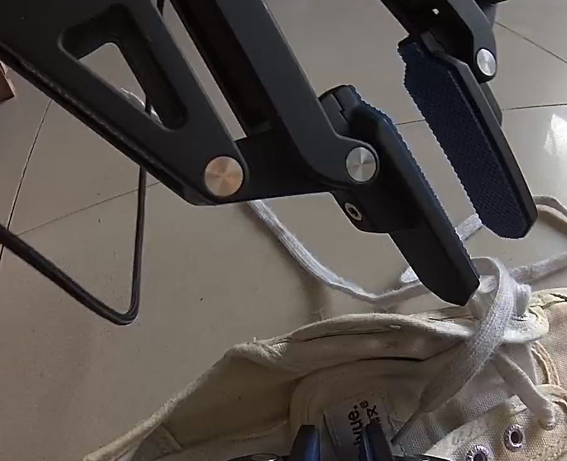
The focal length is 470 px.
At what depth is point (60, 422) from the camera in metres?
0.216

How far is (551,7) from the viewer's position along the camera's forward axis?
2.274 ft

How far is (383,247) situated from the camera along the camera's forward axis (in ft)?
0.900

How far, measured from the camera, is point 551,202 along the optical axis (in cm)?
28.3

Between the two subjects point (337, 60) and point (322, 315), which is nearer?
point (322, 315)

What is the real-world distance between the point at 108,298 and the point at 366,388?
0.609 feet

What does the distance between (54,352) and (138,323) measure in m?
0.056

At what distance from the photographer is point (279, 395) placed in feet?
0.525

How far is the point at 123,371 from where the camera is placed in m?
0.234

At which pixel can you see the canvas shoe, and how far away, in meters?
[534,394], 0.141 meters

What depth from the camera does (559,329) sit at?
0.181m

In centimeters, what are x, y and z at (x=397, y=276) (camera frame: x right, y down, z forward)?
(6.2, 2.5, 25.7)

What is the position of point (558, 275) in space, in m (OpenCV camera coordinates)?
(0.157, 0.021, 0.242)

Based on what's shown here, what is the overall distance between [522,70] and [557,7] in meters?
0.399

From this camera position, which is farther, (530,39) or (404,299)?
(530,39)

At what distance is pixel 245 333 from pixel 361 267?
2.94 inches

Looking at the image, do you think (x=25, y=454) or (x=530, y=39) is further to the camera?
(x=530, y=39)

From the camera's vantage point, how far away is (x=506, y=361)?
0.478 feet
